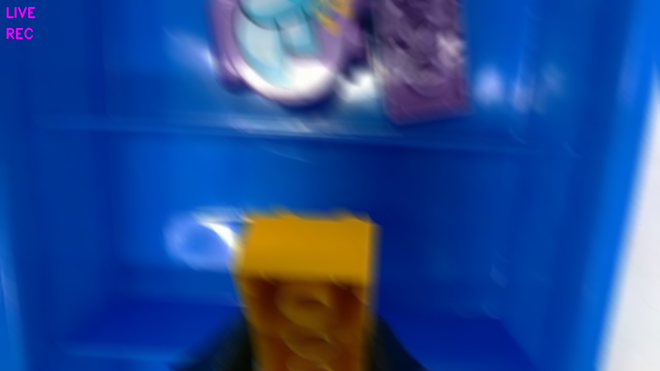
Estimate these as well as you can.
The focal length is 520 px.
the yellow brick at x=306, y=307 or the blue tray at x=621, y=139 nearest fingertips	The yellow brick.
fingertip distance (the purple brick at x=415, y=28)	5 inches.
